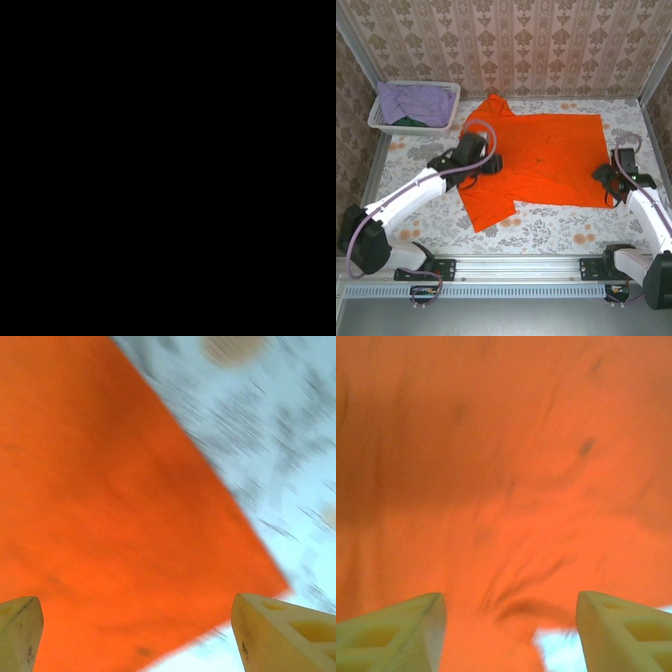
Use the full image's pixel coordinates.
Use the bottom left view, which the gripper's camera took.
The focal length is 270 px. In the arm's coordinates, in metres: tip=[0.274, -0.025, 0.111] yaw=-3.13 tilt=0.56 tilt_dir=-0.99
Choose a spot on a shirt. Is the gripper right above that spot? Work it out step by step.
Shirt: at (83, 510)
Going straight down, the gripper lands at: (181, 559)
Error right in the image ≈ -0.073 m
Error up in the image ≈ 0.034 m
Image right, in the arm's axes = (cos(yaw), sin(yaw)) = (cos(-3.13), sin(-3.13)) = (-1.000, -0.012)
Image up, in the arm's axes = (-sin(yaw), cos(yaw)) = (0.012, -1.000)
Move = error right × image right + error up × image up = -0.073 × (-1.000, -0.012) + 0.034 × (0.012, -1.000) = (0.073, -0.033) m
Target = tip + move = (0.274, -0.025) + (0.073, -0.033) = (0.347, -0.058) m
Length of the move = √(0.073² + (-0.033)²) = 0.080 m
Lined up (within 0.02 m)? 0.080 ≥ 0.02, so no
